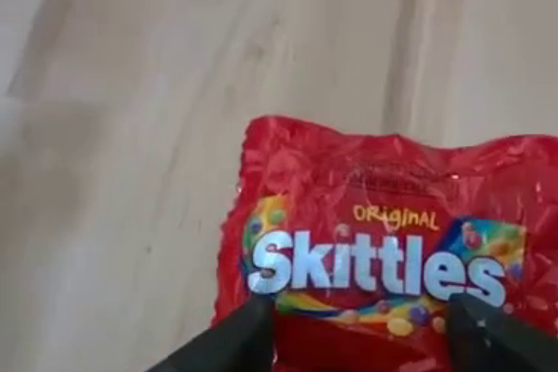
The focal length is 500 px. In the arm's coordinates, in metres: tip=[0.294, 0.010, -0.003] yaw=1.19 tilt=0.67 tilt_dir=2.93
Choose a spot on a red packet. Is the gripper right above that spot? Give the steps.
Red packet: at (398, 262)
Where the gripper would land: (364, 316)
Error right in the picture ~ 0.009 m
Error up in the picture ~ 0.011 m
Picture right, in the arm's axes = (cos(yaw), sin(yaw)) = (cos(1.19), sin(1.19)) = (0.372, 0.928)
Picture up, in the arm's axes = (-sin(yaw), cos(yaw)) = (-0.928, 0.372)
Move = error right * picture right + error up * picture up = 0.009 * (0.372, 0.928) + 0.011 * (-0.928, 0.372) = (-0.007, 0.012) m
Target = tip + move = (0.294, 0.010) + (-0.007, 0.012) = (0.287, 0.022) m
Length of the move = sqrt((-0.007)**2 + 0.012**2) = 0.014 m
Lined up (within 0.02 m)? 0.014 < 0.02, so yes
